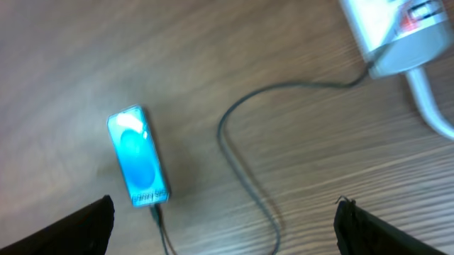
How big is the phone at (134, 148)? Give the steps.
Physical span ≈ 14.8 cm
Edge pixels: (122, 110), (153, 203)
Span in pixels = √((153 − 122)² + (203 − 110)²) = 98 px
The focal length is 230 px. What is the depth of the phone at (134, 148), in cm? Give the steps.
Depth = focal length × physical span / span in pixels = 230 × 14.8 / 98 = 34.7 cm
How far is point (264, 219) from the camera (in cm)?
30.7
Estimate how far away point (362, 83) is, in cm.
26.4
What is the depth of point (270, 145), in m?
0.298
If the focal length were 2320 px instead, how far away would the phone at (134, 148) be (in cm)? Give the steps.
Depth = focal length × physical span / span in pixels = 2320 × 14.8 / 98 = 350.4 cm
